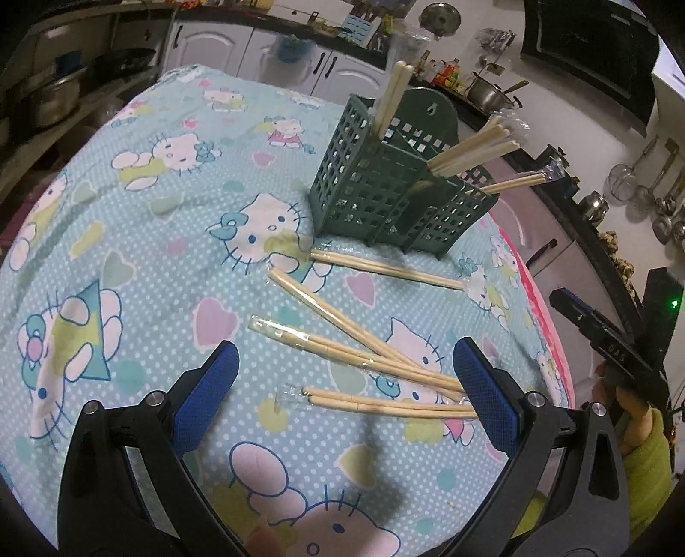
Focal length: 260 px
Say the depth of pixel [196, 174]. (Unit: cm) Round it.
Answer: 22 centimetres
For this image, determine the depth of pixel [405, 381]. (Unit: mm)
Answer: 187 millimetres
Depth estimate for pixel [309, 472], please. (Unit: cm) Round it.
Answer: 12 centimetres
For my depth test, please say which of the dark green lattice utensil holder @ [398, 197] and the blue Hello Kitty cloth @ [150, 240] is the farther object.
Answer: the dark green lattice utensil holder
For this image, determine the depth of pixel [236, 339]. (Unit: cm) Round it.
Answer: 15 centimetres
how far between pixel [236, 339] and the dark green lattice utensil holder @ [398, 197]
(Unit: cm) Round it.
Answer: 18 centimetres
